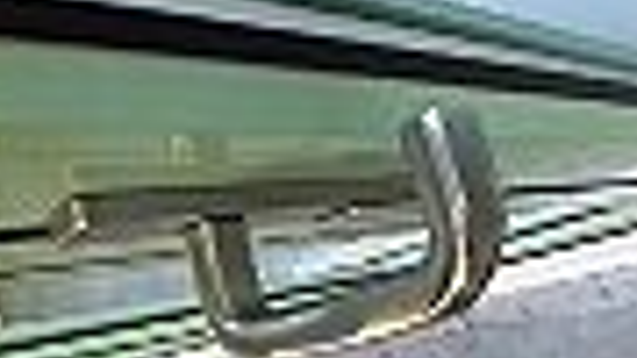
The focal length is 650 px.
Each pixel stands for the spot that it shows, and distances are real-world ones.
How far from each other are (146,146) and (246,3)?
5.4 centimetres

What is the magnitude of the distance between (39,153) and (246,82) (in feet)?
0.19

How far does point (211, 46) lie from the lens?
0.18m

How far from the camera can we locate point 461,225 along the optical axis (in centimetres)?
14.3

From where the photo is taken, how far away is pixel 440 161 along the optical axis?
0.15 m

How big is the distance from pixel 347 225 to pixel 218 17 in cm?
15.7

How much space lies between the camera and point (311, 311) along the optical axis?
195 millimetres

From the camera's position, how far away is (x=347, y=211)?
281mm

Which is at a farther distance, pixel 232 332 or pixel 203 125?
pixel 232 332

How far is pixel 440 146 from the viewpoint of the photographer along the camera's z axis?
146mm

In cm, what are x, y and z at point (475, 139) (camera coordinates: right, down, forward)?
(3.6, -0.9, 14.8)

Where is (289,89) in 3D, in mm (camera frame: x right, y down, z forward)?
(-8, -27, 199)

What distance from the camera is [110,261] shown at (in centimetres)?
33.9

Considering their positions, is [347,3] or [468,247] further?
[347,3]

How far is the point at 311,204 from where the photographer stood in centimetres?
26.0

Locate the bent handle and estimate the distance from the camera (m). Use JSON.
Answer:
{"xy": [468, 232], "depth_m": 0.143}

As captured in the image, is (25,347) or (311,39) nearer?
(311,39)

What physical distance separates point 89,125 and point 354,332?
3.34 inches
